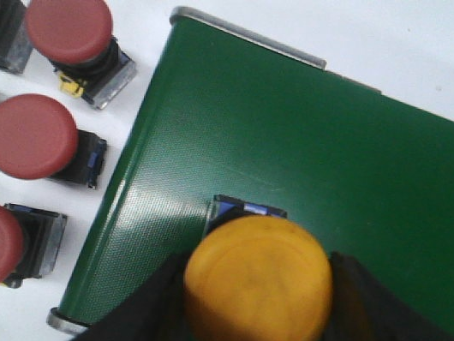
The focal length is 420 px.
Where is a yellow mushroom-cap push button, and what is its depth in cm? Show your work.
Pixel: (259, 278)
Edge pixels: (185, 293), (331, 293)
Apparent size = 331 - 185 = 146 px
Actual size ≈ 3.8 cm
Distance = focal length × actual size / apparent size = 420 × 3.8 / 146 = 10.9 cm
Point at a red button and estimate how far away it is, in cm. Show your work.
Pixel: (30, 130)
Edge pixels: (30, 94), (30, 178)
Apparent size = 178 - 94 = 84 px
Actual size ≈ 3.7 cm
Distance = focal length × actual size / apparent size = 420 × 3.7 / 84 = 18.5 cm
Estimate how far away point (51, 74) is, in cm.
26.0
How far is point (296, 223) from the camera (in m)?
0.205
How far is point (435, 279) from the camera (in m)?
0.212
